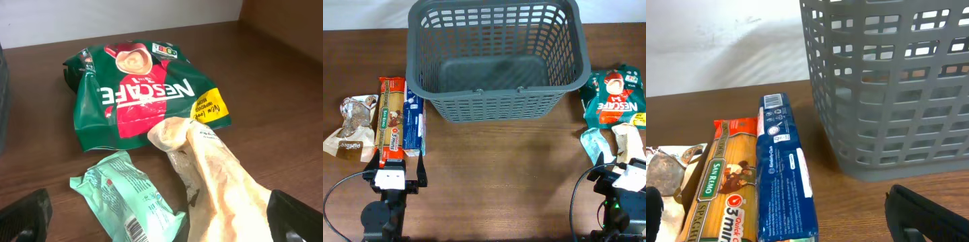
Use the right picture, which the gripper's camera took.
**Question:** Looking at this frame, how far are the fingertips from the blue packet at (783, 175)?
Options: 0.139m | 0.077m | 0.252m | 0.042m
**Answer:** 0.139m

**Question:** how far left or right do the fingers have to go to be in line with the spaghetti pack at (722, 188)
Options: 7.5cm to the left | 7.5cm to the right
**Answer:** 7.5cm to the left

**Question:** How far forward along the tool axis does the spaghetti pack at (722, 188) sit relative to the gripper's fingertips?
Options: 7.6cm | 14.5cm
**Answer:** 14.5cm

